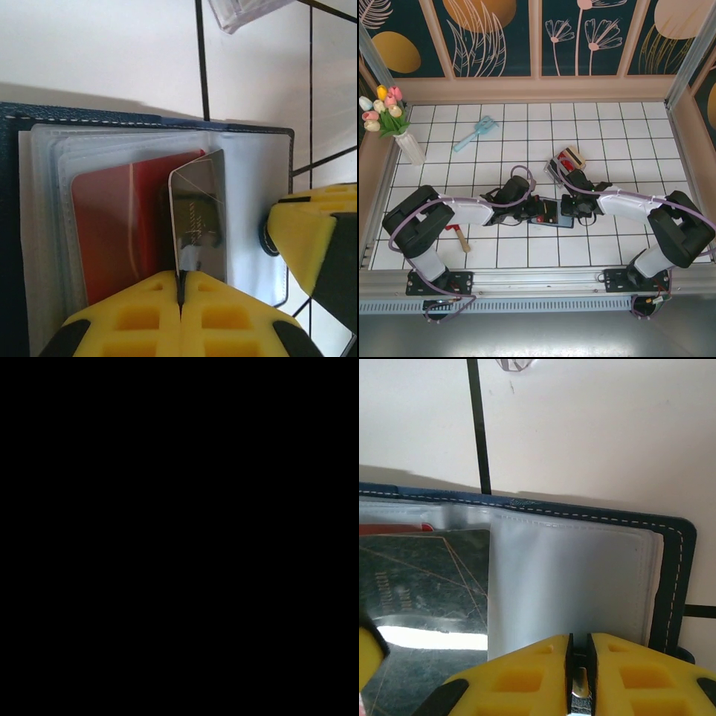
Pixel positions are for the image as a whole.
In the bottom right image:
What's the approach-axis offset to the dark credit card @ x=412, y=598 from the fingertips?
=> approx. 1.3 cm
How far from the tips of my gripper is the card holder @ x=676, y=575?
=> approx. 3.7 cm
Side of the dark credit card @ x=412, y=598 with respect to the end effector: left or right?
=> left
